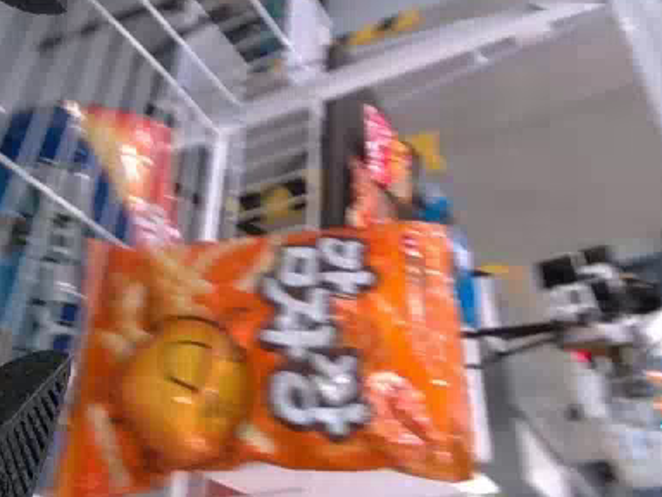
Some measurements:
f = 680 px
What's the depth of the surface at (x=156, y=340) in this frame (m)? Tell me briefly.
Answer:
The distance between the lens and the surface at (x=156, y=340) is 0.378m.
the camera and the surface at (x=137, y=294) more than 0.2m apart?
Answer:
yep
Tell me how far into the scene the surface at (x=235, y=382) sits, measured from the camera. I need it in m. Tell me briefly.
Answer:
The surface at (x=235, y=382) is at a depth of 0.370m.
What distance separates the surface at (x=130, y=149) from the camera (m)? Tell me briefly.
Answer:
The range from the camera to the surface at (x=130, y=149) is 0.515m.
Give me the depth of the surface at (x=309, y=390). I need it in m. Tell me briefly.
Answer:
The camera is separated from the surface at (x=309, y=390) by 0.367m.
